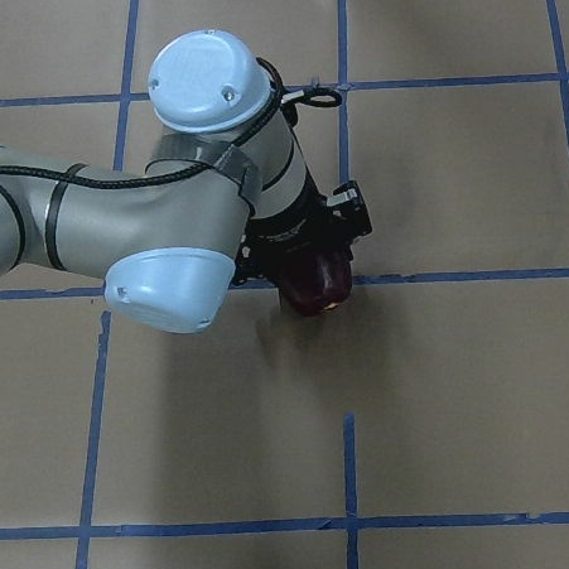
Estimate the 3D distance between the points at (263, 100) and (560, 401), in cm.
42.0
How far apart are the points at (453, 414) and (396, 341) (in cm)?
9.0
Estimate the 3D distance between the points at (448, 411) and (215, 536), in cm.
24.2
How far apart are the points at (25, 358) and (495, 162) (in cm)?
52.1
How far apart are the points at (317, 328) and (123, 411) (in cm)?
20.2
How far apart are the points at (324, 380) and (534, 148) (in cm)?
34.0
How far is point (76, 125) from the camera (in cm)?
98.5
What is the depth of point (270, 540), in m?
0.780
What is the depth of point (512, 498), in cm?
78.7
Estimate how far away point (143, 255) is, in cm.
55.6
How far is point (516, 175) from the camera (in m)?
0.923
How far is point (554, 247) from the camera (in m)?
0.886
